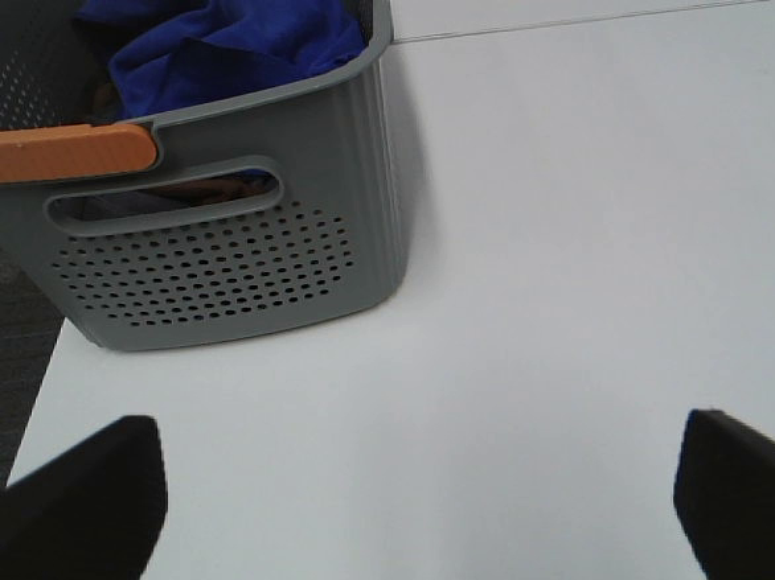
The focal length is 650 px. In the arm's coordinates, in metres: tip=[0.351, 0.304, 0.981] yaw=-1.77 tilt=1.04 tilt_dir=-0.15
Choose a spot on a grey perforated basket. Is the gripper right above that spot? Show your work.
Grey perforated basket: pixel (307, 251)
Where the gripper would land: below the image
Offset right in the image: about -0.080 m
Offset up in the image: about 0.212 m
Image right, in the arm's axes = (cos(yaw), sin(yaw)) = (cos(-1.77), sin(-1.77)) = (-0.198, -0.980)
Image up, in the arm's axes = (-sin(yaw), cos(yaw)) = (0.980, -0.198)
Move = offset right * image right + offset up * image up = -0.080 * (-0.198, -0.980) + 0.212 * (0.980, -0.198) = (0.224, 0.036) m
Target = tip + move = (0.351, 0.304) + (0.224, 0.036) = (0.575, 0.340) m
Length of the move = sqrt(0.224^2 + 0.036^2) = 0.227 m
Lined up (within 0.02 m)? 0.227 >= 0.02, so no
